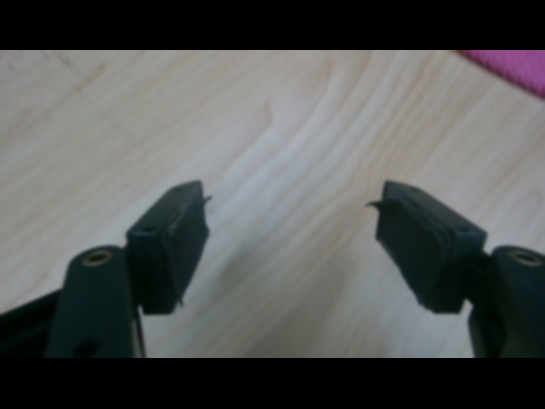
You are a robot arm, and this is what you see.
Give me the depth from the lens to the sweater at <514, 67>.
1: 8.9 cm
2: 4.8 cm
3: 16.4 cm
3

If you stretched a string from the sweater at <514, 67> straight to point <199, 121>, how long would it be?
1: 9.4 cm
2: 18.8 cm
2

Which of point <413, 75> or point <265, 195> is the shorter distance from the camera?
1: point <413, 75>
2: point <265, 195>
2

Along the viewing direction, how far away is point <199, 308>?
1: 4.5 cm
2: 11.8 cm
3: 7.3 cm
2

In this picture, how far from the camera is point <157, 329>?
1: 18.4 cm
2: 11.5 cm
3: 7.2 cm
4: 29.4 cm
2

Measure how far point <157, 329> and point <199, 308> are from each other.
1.9 cm

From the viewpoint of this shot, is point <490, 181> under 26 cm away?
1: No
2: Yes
2

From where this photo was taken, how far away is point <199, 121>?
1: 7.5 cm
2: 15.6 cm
2

